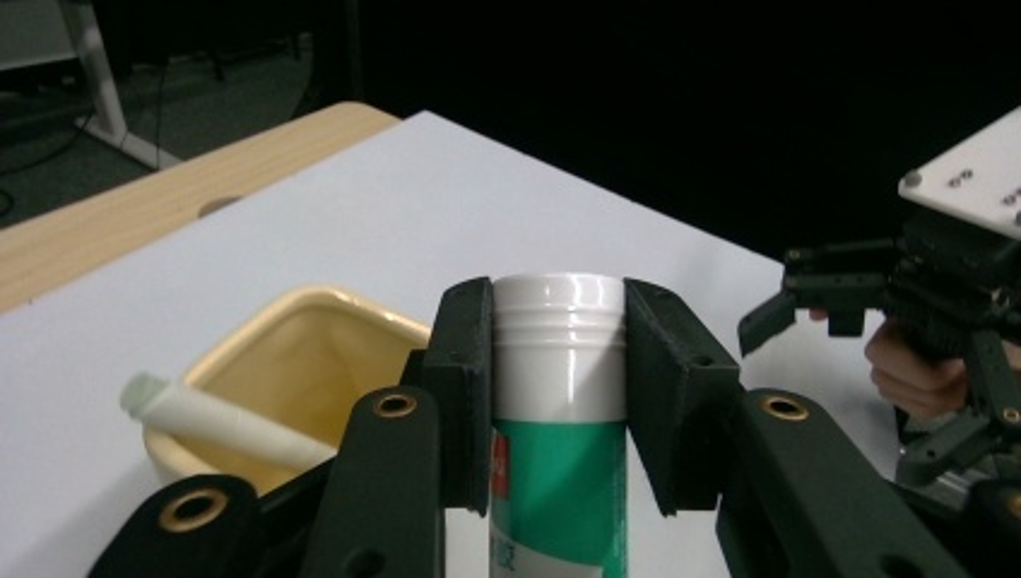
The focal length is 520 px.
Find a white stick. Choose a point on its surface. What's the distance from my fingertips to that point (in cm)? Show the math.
Where the fingertips would meet: pixel (555, 323), depth ≈ 11.4 cm
White stick: pixel (179, 410), depth ≈ 13.4 cm
Forward = object depth - fingertip depth = 13.4 - 11.4 = 2.0 cm
Right of the fingertips ≈ -9.5 cm
Down from the fingertips ≈ 2.4 cm
Total distance = √(forward² + right² + down²) = √(2.0² + (-9.5)² + 2.4²) = 10.0 cm
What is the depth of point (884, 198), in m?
1.004
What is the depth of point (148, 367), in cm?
27.7
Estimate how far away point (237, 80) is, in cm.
198.8
